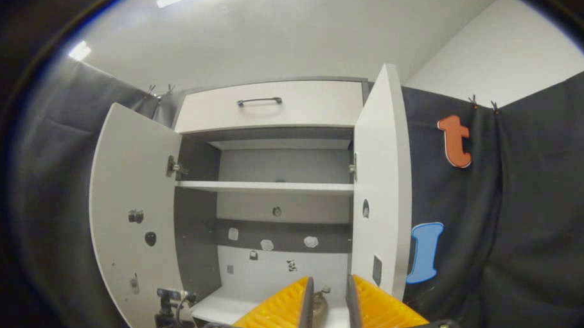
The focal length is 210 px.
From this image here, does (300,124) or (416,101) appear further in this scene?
(416,101)

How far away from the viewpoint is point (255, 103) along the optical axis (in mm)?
503

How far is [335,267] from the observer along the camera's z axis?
0.637 m

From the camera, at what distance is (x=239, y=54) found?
1778mm

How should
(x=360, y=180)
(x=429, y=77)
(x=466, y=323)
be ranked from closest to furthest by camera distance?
(x=360, y=180)
(x=466, y=323)
(x=429, y=77)

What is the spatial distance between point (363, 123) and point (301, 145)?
34.5 centimetres

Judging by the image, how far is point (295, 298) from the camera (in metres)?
0.096

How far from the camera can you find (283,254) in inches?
26.65

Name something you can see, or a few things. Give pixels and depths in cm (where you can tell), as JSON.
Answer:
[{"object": "handle", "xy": [260, 101], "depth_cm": 50.2}, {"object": "higher shelf", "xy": [266, 187], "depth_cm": 46.9}, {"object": "shelved slipper", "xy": [320, 312]}]

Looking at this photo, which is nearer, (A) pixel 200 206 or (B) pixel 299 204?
(A) pixel 200 206

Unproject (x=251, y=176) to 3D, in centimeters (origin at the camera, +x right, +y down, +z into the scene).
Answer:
(-15.1, 5.1, 75.5)

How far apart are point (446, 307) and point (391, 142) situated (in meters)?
1.068

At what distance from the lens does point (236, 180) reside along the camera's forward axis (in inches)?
29.89

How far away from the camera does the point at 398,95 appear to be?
19.7 centimetres

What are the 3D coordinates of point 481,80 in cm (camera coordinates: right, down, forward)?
(122.6, -74.1, 85.3)

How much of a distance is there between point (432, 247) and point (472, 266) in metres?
0.314

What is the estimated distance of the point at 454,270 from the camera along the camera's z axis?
1.900 ft

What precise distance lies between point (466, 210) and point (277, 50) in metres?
2.098
